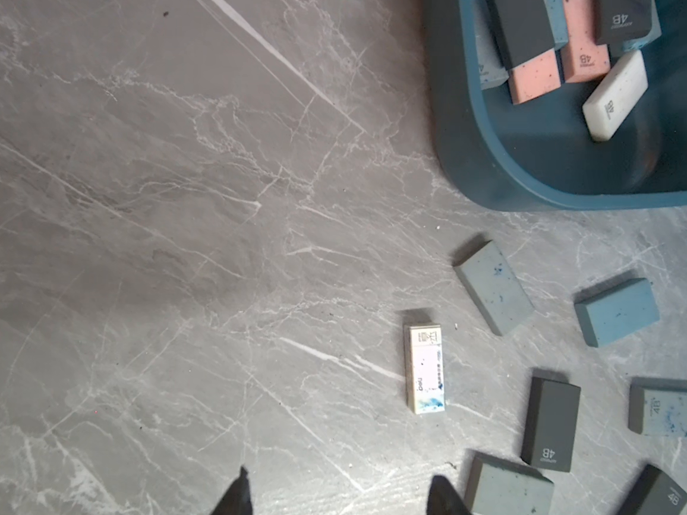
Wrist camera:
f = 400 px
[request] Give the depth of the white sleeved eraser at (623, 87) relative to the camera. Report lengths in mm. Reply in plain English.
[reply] The white sleeved eraser at (623, 87) is at a depth of 225 mm.
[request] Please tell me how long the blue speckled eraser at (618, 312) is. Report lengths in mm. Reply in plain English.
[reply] The object referred to as the blue speckled eraser at (618, 312) is roughly 48 mm long.
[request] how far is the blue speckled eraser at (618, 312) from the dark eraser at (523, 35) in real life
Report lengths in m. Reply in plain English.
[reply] The blue speckled eraser at (618, 312) lies at a distance from the dark eraser at (523, 35) of about 0.153 m.
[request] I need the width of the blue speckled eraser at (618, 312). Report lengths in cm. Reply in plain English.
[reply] To fit around the blue speckled eraser at (618, 312), the fingers should spread 2.7 cm.
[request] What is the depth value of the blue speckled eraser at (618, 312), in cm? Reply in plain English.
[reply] The estimated depth of the blue speckled eraser at (618, 312) from the camera is 23.0 cm.
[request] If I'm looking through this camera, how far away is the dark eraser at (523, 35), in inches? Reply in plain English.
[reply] In this image, the depth of the dark eraser at (523, 35) is roughly 8.1 in.
